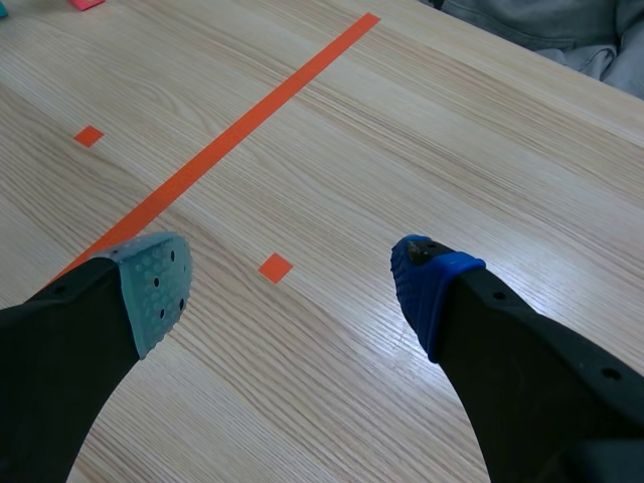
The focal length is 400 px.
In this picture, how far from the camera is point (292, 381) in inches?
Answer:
10.4
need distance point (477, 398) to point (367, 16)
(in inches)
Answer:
19.1
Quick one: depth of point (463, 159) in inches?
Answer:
14.6
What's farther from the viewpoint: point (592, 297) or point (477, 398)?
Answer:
point (592, 297)
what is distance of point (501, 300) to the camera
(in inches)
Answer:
3.6
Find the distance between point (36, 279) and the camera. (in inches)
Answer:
11.4
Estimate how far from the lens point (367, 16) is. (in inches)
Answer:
18.5
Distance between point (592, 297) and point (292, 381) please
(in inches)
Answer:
9.6
